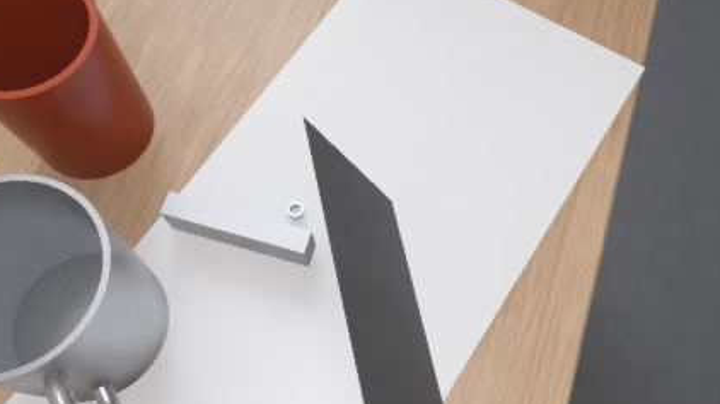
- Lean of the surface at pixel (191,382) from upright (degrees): 90
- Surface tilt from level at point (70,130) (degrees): 88
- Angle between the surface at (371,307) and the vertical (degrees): 21
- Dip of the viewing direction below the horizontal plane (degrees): 65
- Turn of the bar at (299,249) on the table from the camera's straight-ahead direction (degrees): 68
